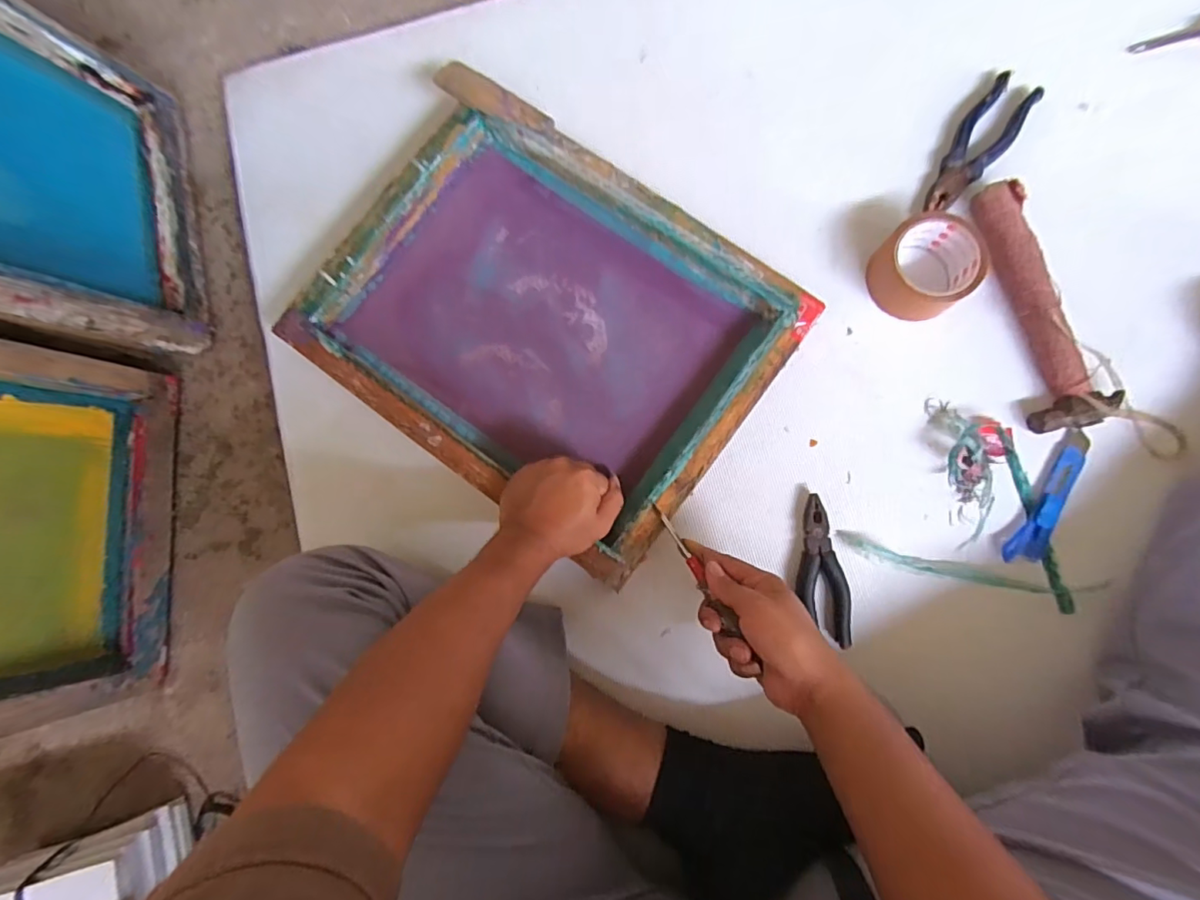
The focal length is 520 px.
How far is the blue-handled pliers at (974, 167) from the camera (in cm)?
57.8
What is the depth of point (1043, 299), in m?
0.52
